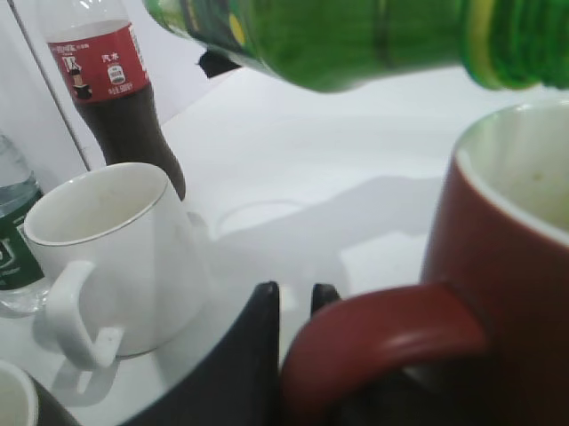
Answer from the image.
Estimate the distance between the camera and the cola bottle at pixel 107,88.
Maybe 30.3 cm.
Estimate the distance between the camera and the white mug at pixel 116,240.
Maybe 21.6 cm.
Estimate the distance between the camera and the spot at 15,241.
Maybe 26.3 cm.
